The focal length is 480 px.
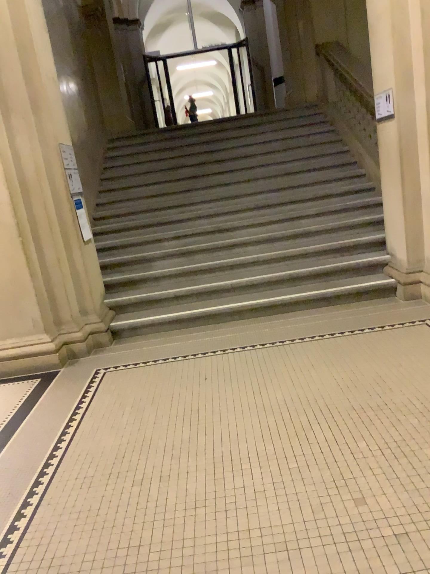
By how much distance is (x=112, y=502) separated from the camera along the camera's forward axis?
2.16 m

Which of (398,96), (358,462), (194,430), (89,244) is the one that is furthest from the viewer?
(89,244)

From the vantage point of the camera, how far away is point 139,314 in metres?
4.58

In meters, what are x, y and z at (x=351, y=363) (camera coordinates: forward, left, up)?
(3.18, -0.92, -0.55)

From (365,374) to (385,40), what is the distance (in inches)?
115

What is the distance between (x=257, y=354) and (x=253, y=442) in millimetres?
1190

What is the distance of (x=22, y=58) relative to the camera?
3807 millimetres

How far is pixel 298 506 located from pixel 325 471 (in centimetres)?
26

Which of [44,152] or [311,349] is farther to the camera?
[44,152]

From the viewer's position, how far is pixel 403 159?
13.4 ft

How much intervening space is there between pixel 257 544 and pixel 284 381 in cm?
137

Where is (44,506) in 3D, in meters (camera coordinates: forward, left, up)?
(2.21, 0.79, -1.05)

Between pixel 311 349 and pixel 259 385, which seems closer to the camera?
pixel 259 385

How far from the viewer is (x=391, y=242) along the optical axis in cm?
453

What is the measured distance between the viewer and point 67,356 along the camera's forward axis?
4113 mm

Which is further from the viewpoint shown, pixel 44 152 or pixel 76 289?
pixel 76 289

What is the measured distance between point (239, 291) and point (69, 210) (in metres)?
1.78

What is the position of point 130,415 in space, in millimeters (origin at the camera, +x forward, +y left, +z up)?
(2939, 518, -826)

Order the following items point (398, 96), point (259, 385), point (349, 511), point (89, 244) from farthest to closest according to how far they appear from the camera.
point (89, 244), point (398, 96), point (259, 385), point (349, 511)

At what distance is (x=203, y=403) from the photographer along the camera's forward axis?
2947 millimetres

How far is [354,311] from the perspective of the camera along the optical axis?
4.14 metres

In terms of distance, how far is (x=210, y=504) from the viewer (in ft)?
6.70

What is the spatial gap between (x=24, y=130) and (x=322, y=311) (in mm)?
2963
